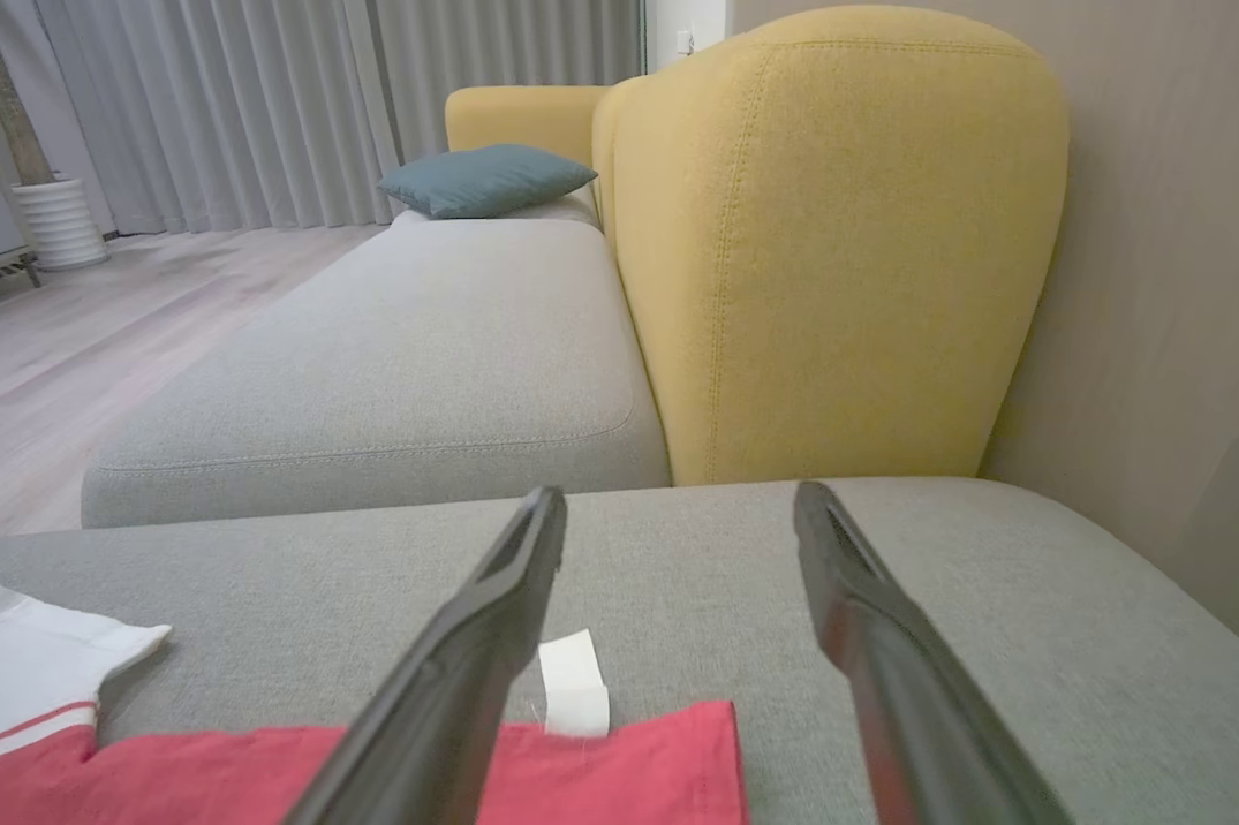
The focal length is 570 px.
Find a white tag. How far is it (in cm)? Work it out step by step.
Position in the image: (574, 686)
Edge pixels: (544, 687), (603, 682)
Size in the image = √((603 - 544)² + (687 - 682)²) = 59 px
True size ≈ 2.6 cm
Distance from the camera = focal length × true size / size in the image = 570 × 2.6 / 59 = 25.1 cm
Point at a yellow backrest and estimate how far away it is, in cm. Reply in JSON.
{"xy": [832, 249], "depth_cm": 42.5}
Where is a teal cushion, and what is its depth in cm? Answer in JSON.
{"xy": [486, 178], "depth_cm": 146.6}
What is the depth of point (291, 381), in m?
0.577
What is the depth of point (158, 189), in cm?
305.4
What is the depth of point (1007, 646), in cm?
28.4
